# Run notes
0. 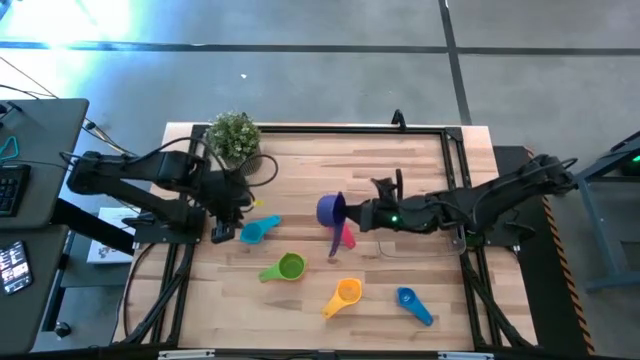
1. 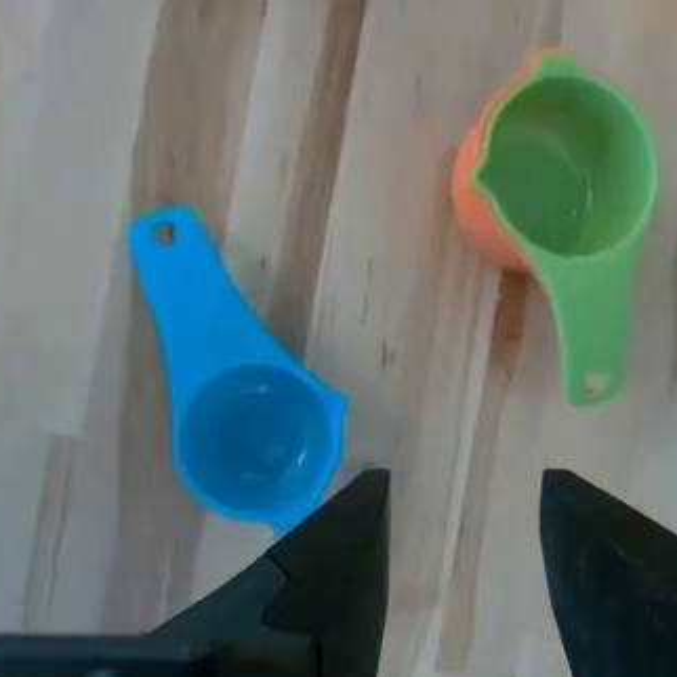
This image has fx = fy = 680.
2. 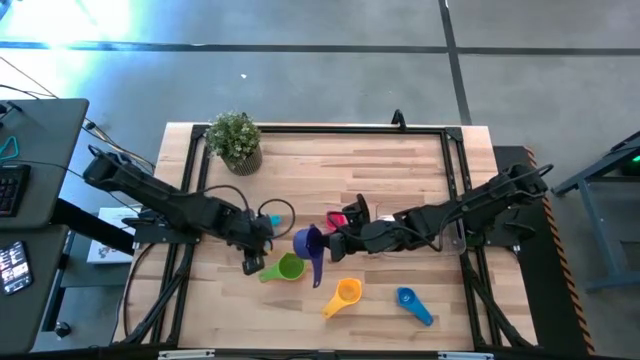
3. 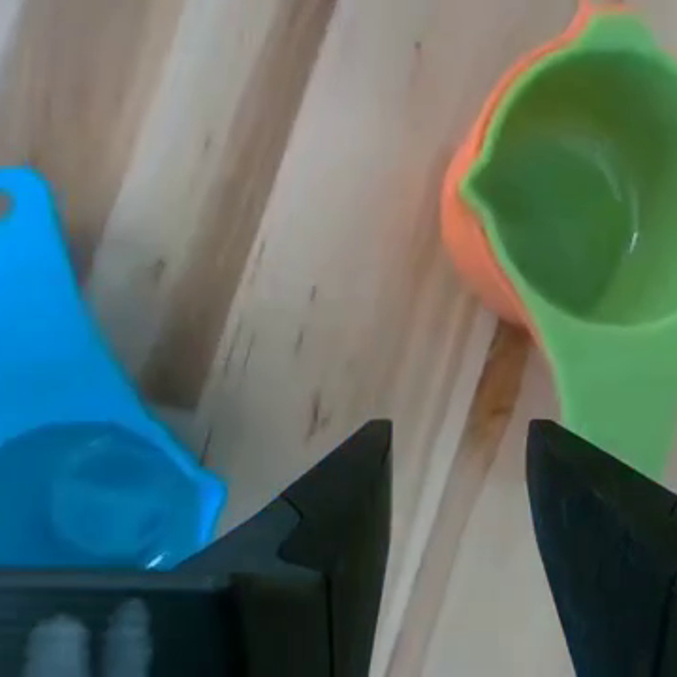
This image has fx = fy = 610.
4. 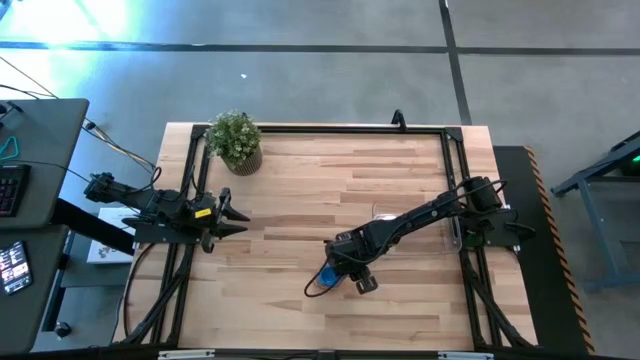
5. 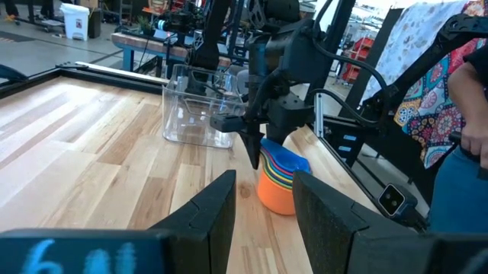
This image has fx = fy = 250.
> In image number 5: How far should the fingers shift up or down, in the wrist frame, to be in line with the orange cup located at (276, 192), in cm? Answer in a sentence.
On the wrist cam picture, the orange cup located at (276, 192) is away from where the fingers aim, vertically, by 14.5 cm down.
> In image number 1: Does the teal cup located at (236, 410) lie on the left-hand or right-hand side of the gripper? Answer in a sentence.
Relative to my fingers, the teal cup located at (236, 410) is on my left.
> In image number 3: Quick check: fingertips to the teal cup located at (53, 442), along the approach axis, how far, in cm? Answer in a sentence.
Moving straight along its axis, the tool tip reaches the level of the teal cup located at (53, 442) after 4.7 cm.
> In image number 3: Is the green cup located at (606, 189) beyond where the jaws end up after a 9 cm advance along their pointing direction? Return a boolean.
true
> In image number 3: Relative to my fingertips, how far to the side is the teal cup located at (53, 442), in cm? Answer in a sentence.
To be in line with the teal cup located at (53, 442), the fingertips should slide 10.7 cm left.
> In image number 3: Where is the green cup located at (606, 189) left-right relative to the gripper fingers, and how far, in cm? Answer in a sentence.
The side offset from the fingertips to the green cup located at (606, 189) works out to 5.6 cm right.
